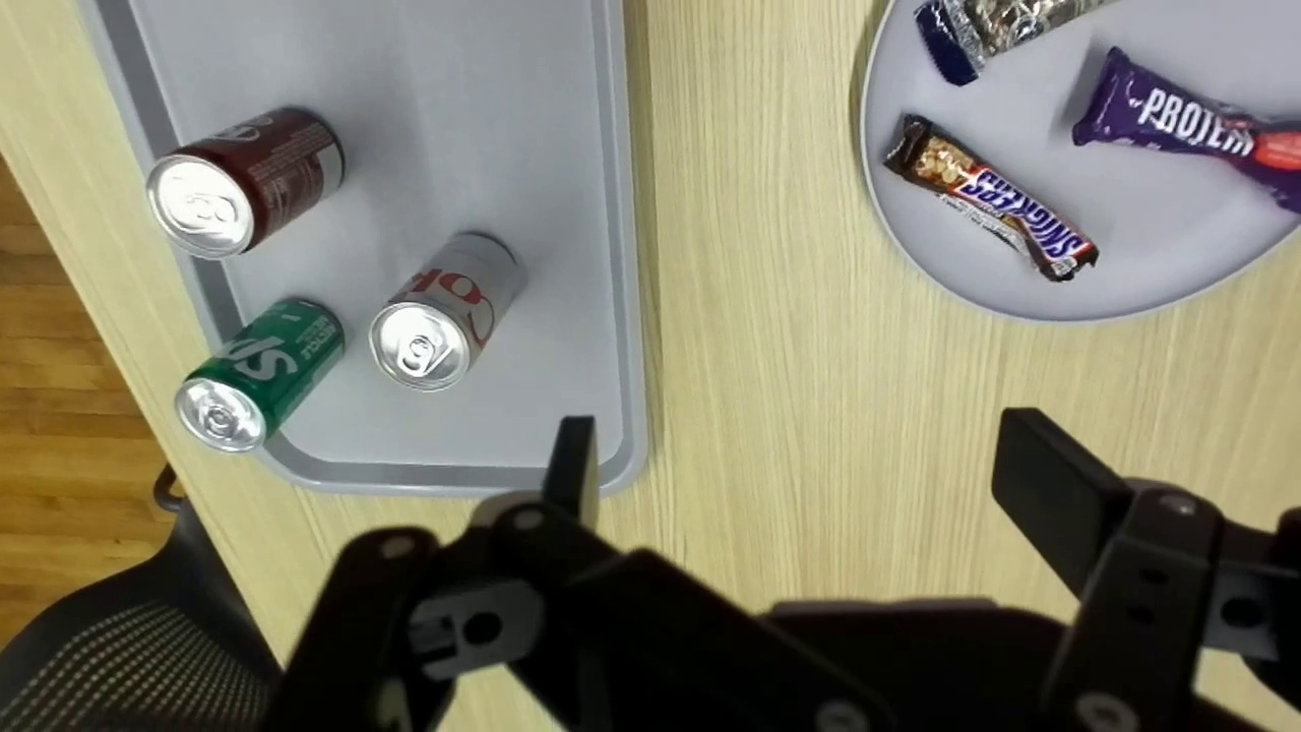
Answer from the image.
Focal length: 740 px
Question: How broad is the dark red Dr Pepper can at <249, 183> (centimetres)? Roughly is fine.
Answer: 6 cm

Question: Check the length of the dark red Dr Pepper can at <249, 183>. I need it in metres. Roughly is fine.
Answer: 0.11 m

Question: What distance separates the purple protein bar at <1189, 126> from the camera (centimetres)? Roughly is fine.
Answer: 37 cm

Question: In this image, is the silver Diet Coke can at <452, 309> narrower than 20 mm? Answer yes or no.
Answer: No

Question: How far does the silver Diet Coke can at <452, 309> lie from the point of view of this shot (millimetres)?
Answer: 391 mm

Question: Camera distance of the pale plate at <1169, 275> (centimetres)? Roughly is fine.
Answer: 44 cm

